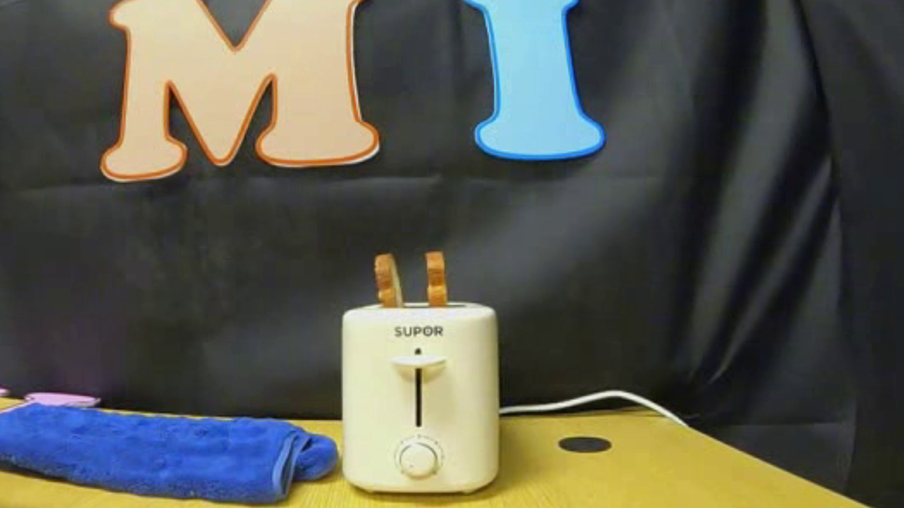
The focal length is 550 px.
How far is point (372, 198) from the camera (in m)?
0.70
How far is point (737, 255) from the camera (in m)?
0.56
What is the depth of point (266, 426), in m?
0.52
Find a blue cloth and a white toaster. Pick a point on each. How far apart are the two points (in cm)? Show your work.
Blue cloth: at (171, 457), depth ≈ 45.3 cm
White toaster: at (415, 348), depth ≈ 41.6 cm
Gap across the image ≈ 24.6 cm
Depth gap = 45.3 - 41.6 = 3.7 cm
Straight-line distance = sqrt(gap across the image^2 + depth gap^2) = sqrt(24.6^2 + 3.7^2) = 24.9 cm
